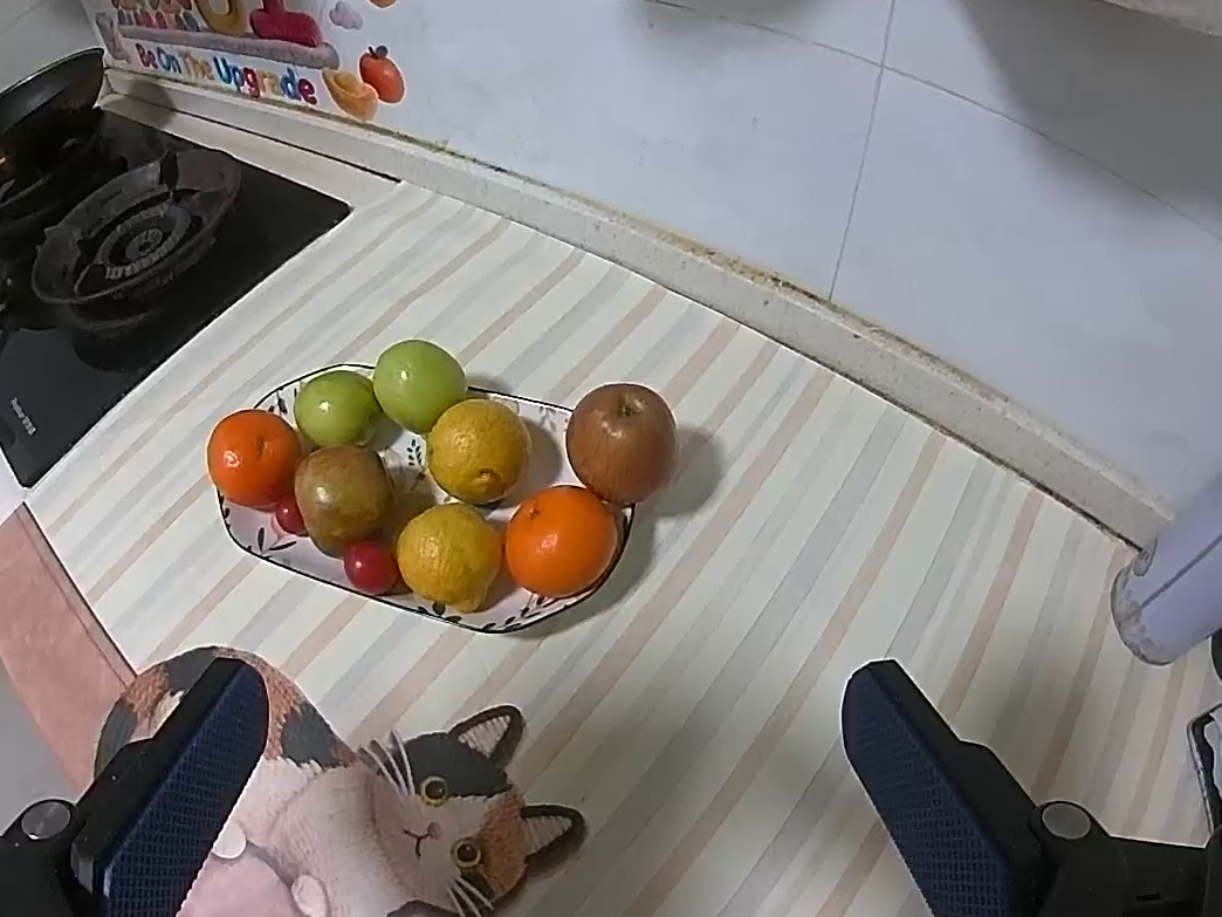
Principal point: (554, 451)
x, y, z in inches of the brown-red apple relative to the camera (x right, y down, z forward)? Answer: (1.4, -0.4, 14.6)
